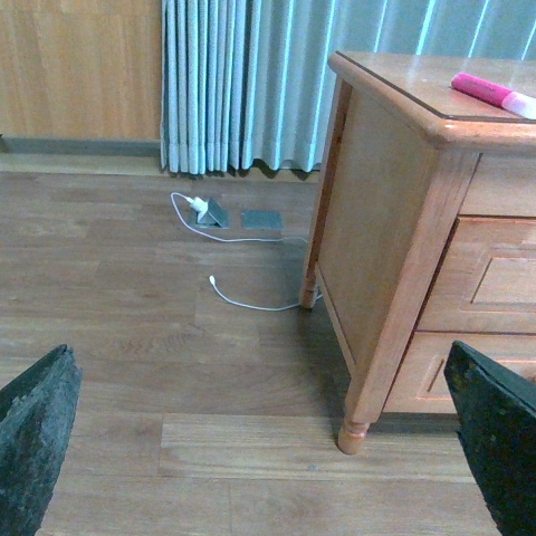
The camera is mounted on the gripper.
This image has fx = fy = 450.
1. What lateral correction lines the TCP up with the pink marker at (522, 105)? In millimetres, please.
265 millimetres to the right
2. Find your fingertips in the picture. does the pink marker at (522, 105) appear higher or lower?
higher
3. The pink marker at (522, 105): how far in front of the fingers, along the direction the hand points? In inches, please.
13.1 inches
